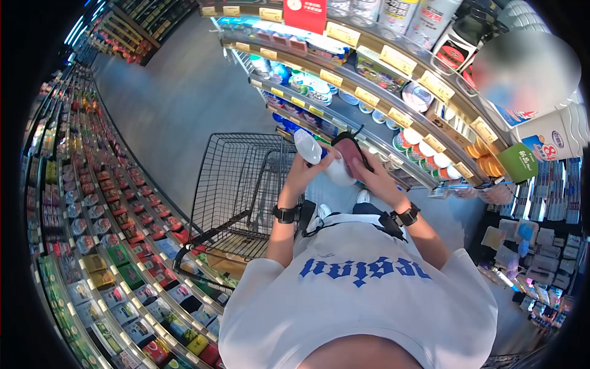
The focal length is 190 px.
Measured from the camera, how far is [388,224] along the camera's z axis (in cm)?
40.5

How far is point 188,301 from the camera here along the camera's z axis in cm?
85.1

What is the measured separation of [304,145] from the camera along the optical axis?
1.159 ft

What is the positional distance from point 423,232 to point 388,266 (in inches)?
5.60

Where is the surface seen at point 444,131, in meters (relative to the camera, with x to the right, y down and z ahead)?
(0.336, -0.141, 0.361)

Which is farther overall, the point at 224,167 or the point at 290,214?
the point at 224,167

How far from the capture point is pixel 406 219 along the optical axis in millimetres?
378

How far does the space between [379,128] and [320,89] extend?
0.28 m

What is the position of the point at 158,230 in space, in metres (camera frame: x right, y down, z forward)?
(-1.282, 0.356, 1.205)

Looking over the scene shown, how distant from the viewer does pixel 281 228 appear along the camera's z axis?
0.42 metres

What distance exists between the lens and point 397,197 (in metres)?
0.37

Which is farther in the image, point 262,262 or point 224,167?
point 224,167

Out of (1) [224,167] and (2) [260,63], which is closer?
(2) [260,63]

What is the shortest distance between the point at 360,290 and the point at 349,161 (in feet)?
0.93

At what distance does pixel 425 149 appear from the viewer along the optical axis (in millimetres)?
533

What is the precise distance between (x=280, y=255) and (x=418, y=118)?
47.7cm

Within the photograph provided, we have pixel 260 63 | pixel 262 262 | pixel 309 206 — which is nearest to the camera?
pixel 262 262

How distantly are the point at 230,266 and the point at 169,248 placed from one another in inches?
31.55

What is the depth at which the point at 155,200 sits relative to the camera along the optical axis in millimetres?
1459

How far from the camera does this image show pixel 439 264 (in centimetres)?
32.8

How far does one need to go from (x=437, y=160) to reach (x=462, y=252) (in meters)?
0.36

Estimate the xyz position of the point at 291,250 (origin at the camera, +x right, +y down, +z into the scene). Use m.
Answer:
(-0.041, 0.147, 0.436)

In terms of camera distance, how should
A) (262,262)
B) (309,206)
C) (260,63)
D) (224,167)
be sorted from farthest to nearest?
1. (224,167)
2. (260,63)
3. (309,206)
4. (262,262)
